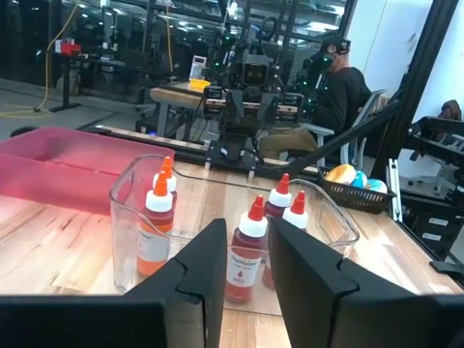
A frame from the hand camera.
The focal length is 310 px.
How far should the hand move laterally to line up with the red nozzle at pixel (255, 214)? (Unit: centimetres)
2.2 centimeters right.
How far ahead along the tool axis is the red sauce bottle at pixel (246, 246) from the TCP? (Unit: centimetres)
17.7 centimeters.
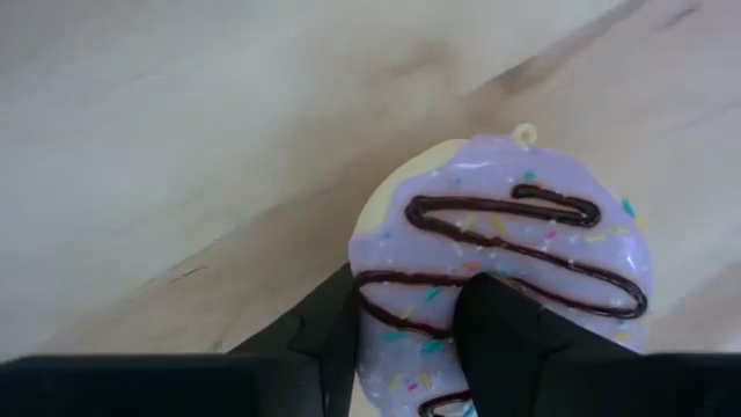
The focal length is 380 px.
How far should the hand move laterally to line up with the iced doughnut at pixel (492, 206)? (Unit: centimetres)
1.7 centimeters right.
